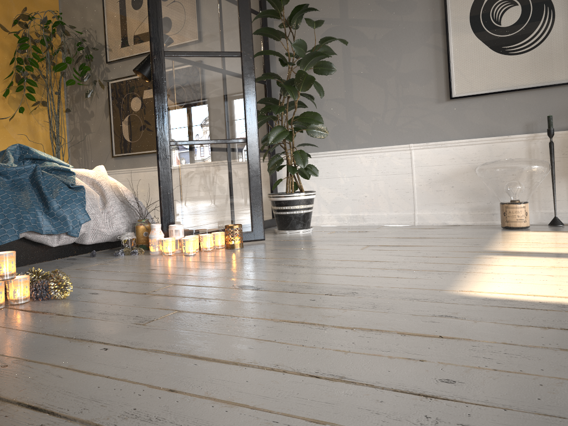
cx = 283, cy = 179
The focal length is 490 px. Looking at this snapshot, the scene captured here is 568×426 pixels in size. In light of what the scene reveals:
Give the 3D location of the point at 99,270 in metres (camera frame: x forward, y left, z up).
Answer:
(2.45, 0.92, -0.45)

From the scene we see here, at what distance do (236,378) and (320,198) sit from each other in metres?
3.04

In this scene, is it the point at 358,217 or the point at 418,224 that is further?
the point at 358,217

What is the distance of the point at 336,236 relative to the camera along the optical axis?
10.5ft

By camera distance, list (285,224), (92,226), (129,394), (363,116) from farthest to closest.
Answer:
1. (363,116)
2. (285,224)
3. (92,226)
4. (129,394)

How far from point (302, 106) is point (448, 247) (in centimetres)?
173

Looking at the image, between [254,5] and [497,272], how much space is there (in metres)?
3.03

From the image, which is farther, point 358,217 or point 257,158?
point 358,217

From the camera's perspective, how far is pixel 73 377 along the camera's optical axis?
1064mm

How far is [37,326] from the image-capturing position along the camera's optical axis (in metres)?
1.49

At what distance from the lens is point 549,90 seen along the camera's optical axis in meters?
3.19

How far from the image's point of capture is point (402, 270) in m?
1.99

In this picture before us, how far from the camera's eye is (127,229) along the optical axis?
3.15 meters

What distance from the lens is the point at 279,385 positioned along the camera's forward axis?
957mm

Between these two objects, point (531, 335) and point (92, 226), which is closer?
point (531, 335)

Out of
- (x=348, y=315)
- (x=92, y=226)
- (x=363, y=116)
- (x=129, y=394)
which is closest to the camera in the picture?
(x=129, y=394)

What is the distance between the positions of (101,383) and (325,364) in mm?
471

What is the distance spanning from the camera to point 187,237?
9.31ft

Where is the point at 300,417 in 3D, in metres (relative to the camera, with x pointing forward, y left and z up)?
(0.83, -0.03, -0.40)

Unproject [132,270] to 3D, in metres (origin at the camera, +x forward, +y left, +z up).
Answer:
(2.37, 0.73, -0.44)

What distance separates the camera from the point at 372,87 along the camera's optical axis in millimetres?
3769

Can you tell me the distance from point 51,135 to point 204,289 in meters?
4.21

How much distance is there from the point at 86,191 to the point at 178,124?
0.70 meters
